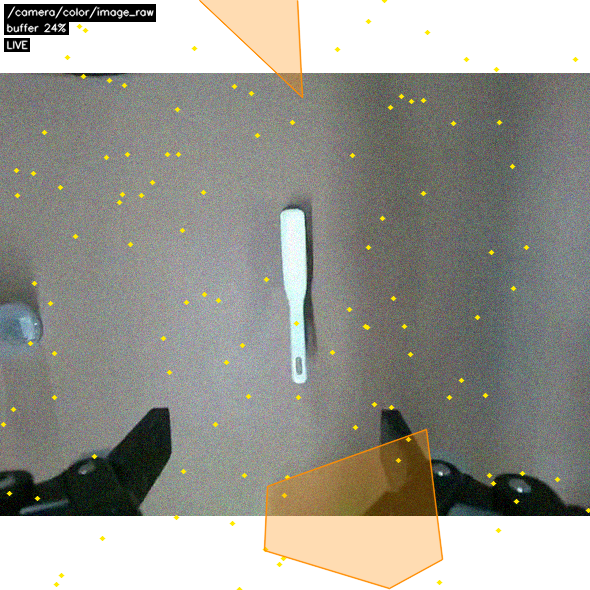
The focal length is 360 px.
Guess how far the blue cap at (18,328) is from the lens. Roughly 62.9 cm.
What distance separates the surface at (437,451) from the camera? 68.0 cm, roughly.
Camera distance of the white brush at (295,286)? About 58.1 cm.
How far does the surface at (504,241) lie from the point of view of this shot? I'd say 61.1 cm.
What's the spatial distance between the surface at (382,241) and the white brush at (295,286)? Close to 17.2 cm.
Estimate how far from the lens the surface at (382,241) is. I'd say 61.3 cm.
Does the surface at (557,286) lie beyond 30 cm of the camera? yes
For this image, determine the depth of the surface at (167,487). 69.9 cm or so.
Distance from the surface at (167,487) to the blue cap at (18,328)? Roughly 40.5 cm in a straight line.
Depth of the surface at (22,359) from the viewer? 65.7 cm from the camera.
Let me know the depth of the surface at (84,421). About 67.8 cm from the camera.
